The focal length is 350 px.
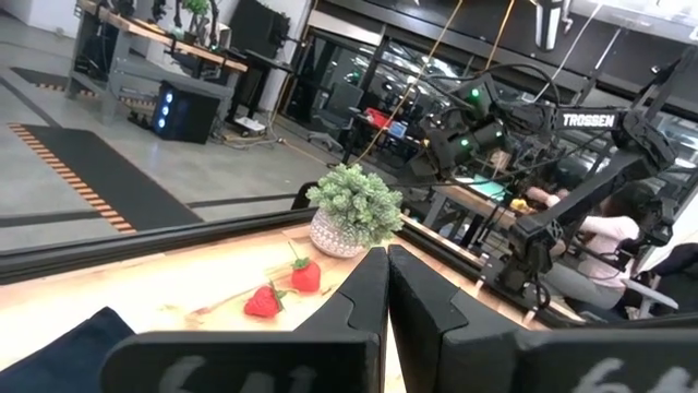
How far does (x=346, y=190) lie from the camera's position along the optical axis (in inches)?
20.71

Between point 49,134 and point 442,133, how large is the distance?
270.4cm

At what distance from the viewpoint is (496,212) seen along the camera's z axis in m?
2.010

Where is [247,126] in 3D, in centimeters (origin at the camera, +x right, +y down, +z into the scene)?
(-121.0, -85.1, 404.8)

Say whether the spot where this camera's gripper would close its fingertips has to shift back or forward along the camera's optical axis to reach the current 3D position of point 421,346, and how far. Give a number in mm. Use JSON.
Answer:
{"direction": "back", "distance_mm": 39}

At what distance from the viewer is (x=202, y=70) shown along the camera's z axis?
342.3cm

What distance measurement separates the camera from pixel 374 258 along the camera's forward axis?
96 millimetres

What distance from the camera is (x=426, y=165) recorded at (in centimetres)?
61.6

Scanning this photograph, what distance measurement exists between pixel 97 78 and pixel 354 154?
2878mm

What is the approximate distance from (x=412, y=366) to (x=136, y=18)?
353.7cm

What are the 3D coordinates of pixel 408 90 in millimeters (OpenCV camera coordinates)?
(707, -1392, 4460)

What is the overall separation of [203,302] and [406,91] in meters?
4.480

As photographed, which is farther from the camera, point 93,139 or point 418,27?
point 418,27

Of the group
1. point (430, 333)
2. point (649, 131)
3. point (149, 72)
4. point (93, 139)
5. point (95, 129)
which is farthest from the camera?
point (149, 72)

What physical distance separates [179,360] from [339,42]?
205.08 inches

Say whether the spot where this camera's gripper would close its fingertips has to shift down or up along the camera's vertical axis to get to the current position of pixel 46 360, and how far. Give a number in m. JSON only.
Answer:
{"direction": "down", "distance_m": 0.082}

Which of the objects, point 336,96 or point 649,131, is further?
point 336,96

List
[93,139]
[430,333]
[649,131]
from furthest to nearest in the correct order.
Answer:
[93,139]
[649,131]
[430,333]

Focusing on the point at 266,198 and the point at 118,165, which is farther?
the point at 266,198

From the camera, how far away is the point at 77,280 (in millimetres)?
310

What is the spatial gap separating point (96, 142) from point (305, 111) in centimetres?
294.1

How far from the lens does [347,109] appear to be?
4861mm

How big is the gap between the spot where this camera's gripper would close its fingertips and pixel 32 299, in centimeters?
31.4

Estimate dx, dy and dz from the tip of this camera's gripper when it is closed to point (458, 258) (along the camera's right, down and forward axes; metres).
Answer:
(0.227, 0.110, 0.678)

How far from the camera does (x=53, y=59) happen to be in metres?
3.590

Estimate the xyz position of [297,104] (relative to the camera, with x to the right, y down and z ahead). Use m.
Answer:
(-0.790, -1.371, 5.047)

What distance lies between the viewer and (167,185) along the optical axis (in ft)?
7.604
